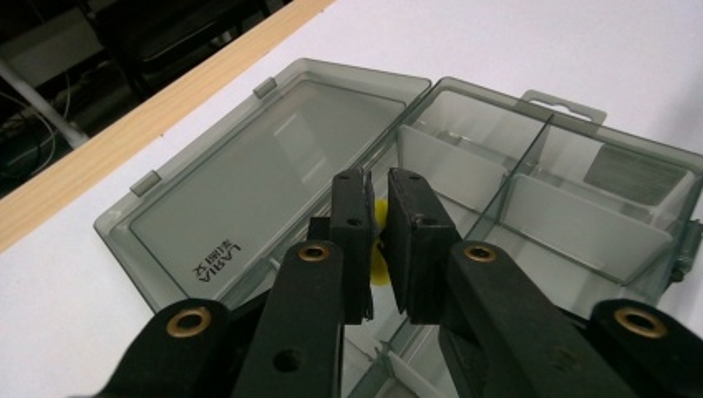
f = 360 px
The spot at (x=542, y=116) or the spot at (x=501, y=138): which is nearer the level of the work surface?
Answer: the spot at (x=501, y=138)
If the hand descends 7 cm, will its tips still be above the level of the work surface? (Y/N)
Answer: Y
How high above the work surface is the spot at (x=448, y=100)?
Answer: 3.0 cm
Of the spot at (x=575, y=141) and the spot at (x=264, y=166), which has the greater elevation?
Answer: the spot at (x=575, y=141)
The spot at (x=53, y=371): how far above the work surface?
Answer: 0.0 cm
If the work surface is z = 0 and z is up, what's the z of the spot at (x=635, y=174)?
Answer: 2.3 cm
